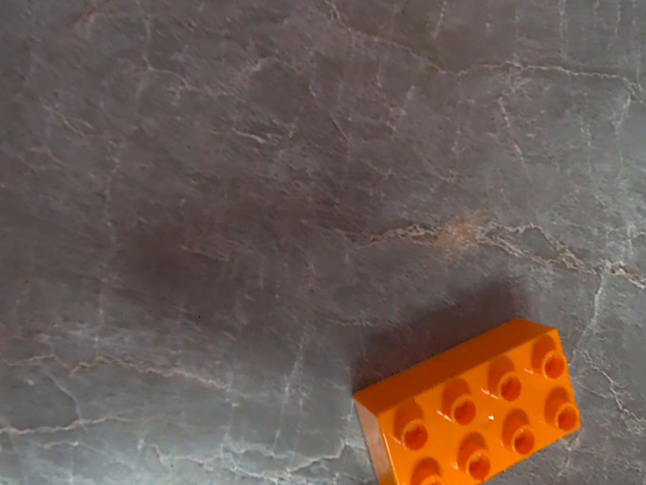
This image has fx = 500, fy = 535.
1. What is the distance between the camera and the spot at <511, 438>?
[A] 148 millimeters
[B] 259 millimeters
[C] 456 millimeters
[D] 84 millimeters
A
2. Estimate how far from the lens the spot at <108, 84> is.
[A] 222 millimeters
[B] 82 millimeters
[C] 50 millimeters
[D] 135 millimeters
D
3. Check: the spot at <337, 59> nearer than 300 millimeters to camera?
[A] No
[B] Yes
B
